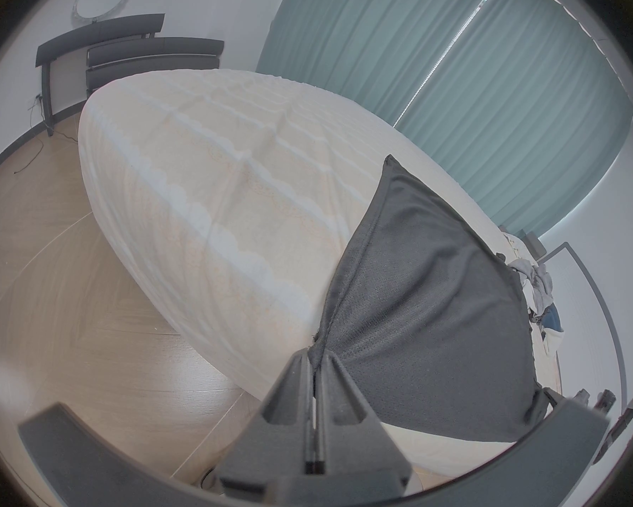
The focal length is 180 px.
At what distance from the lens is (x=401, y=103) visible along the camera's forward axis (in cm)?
117.8

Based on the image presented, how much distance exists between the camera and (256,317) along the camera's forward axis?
0.341 ft

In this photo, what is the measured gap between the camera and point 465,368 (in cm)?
13.0

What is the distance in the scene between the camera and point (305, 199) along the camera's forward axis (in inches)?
6.26

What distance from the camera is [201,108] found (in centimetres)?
18.3

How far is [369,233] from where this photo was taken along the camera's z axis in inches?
6.60

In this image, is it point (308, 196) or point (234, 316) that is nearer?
point (234, 316)

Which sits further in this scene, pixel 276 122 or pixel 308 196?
pixel 276 122

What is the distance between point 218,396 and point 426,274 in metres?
0.502

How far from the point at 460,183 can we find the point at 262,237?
6.002 ft

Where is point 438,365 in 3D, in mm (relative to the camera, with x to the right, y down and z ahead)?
(102, 93, 121)

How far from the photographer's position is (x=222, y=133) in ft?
0.545

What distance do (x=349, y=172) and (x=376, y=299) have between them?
177 mm

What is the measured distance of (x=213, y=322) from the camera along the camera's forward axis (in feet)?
0.375

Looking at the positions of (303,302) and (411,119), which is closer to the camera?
(303,302)

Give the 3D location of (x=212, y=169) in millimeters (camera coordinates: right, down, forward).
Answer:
(-86, -70, 133)

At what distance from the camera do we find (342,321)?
107 mm

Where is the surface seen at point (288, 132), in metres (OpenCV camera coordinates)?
(-0.039, -0.172, 0.231)

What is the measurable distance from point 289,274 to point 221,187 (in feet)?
0.282

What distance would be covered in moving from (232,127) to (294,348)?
0.235m

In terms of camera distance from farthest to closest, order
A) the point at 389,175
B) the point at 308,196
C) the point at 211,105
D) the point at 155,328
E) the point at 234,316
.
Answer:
the point at 155,328, the point at 389,175, the point at 211,105, the point at 308,196, the point at 234,316

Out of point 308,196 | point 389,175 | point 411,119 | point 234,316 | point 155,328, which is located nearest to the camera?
point 234,316

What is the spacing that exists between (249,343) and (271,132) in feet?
0.783
